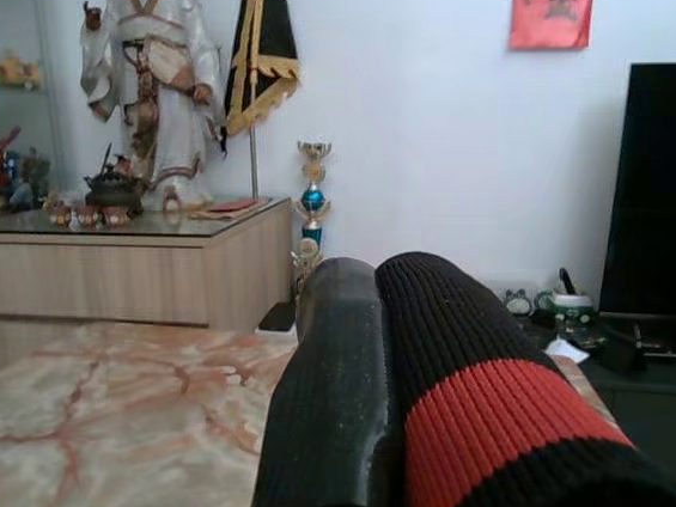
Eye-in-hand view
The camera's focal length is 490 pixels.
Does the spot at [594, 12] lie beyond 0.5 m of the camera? yep
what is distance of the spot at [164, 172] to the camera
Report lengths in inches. 44.1 in
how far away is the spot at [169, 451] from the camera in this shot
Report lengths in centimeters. 51.4 cm
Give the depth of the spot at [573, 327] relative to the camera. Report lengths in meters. 1.167 m
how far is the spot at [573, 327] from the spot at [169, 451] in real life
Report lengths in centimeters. 99.9 cm
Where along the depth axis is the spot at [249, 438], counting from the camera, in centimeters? 53.5 cm
